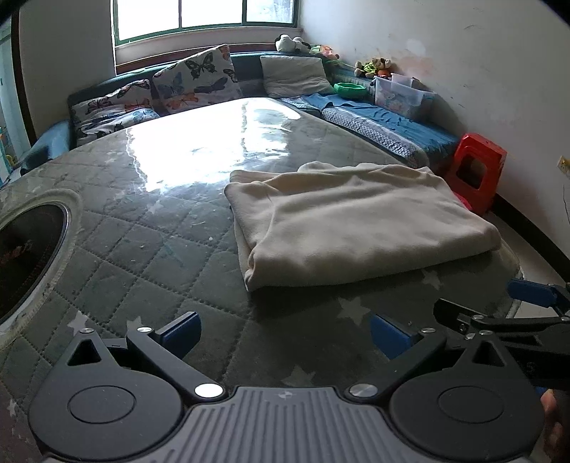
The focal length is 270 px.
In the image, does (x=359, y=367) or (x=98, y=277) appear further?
(x=98, y=277)

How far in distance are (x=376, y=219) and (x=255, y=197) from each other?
0.402ft

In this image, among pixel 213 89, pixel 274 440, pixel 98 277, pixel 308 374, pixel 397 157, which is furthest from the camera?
pixel 213 89

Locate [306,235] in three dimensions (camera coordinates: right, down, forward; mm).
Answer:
(20, -13, 220)

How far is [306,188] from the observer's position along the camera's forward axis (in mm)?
283

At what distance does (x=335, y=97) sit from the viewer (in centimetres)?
187.1

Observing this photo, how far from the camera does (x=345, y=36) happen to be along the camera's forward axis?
193.2 centimetres

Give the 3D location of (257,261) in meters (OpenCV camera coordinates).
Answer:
(-0.017, 0.006, 0.180)

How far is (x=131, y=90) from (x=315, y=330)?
203.1cm

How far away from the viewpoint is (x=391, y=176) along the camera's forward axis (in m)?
0.302

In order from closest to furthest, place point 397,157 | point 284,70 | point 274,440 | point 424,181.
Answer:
point 274,440, point 424,181, point 397,157, point 284,70

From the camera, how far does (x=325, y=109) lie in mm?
1670

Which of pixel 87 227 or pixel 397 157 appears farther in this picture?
pixel 397 157

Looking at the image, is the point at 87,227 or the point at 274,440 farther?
the point at 87,227

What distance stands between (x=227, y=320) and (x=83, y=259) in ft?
0.558

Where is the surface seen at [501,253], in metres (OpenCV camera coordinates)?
(0.272, 0.001, 0.242)

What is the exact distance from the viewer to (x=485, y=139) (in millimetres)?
1206

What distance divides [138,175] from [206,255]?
209 millimetres

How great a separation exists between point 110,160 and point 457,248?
0.530 metres

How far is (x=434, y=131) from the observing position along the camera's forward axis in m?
1.475

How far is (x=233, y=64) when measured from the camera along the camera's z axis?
173.6cm

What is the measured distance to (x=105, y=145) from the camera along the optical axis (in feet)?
1.403

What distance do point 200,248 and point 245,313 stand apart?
0.081m
